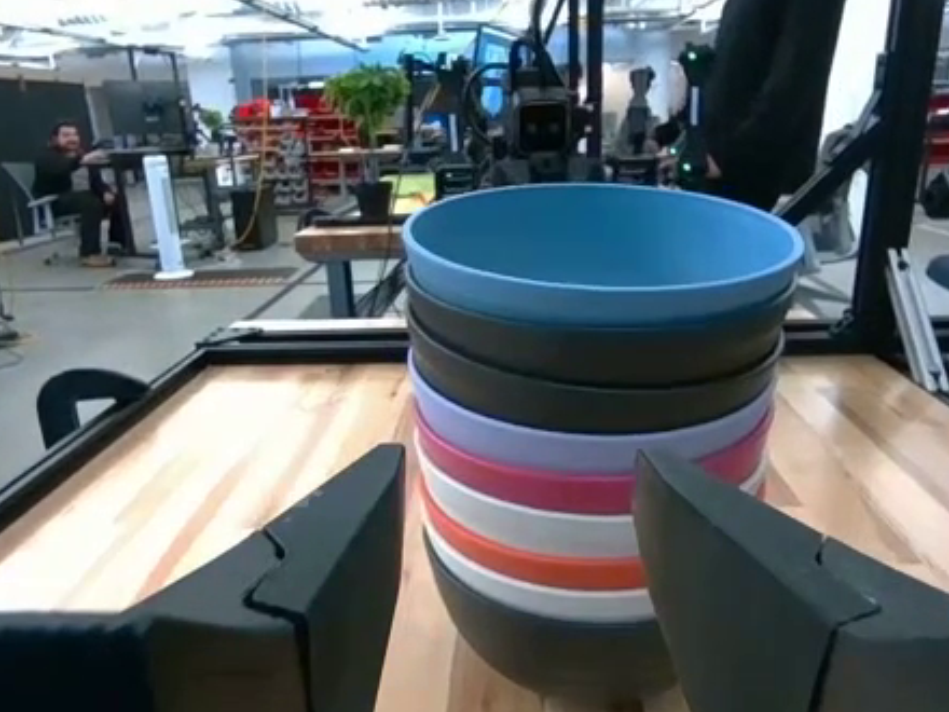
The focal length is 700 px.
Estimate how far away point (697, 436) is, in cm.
22.4
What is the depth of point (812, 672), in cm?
6.3
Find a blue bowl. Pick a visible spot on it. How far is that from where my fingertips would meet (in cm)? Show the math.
Where the fingertips would meet: at (533, 481), depth ≈ 11.0 cm
Blue bowl: at (604, 255), depth ≈ 33.6 cm
Forward = object depth − fingertip depth = 33.6 − 11.0 = 22.6 cm
Right of the fingertips ≈ 5.5 cm
Down from the fingertips ≈ -6.9 cm
Distance = √(forward² + right² + down²) = √(22.6² + 5.5² + (-6.9)²) = 24.3 cm
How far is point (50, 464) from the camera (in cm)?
54.3
